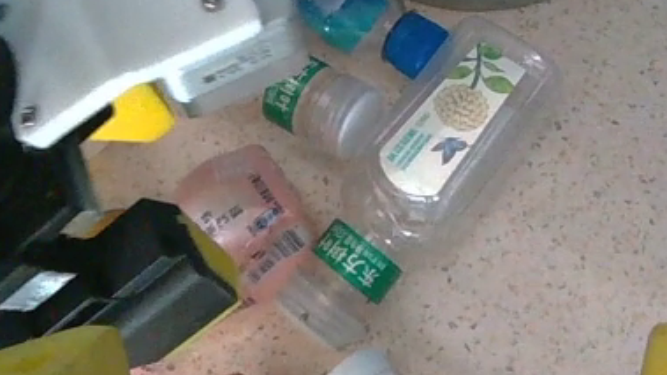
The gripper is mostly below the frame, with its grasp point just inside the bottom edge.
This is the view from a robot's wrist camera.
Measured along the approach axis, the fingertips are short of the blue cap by 253 mm.
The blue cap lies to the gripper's right.
